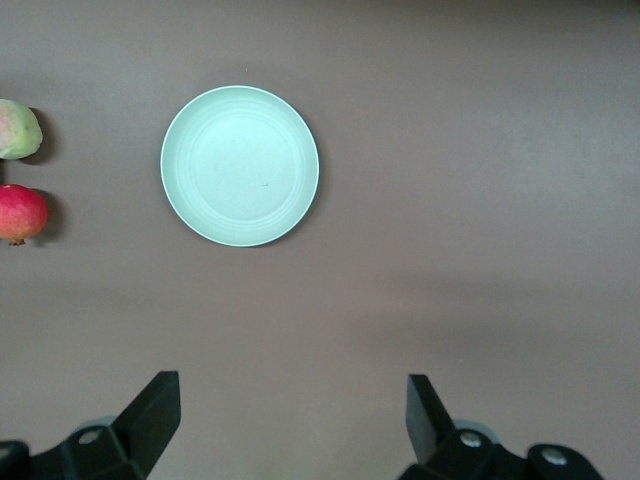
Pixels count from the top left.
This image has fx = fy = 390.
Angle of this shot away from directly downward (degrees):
8
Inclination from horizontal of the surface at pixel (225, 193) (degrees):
1
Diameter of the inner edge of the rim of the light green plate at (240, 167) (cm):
21
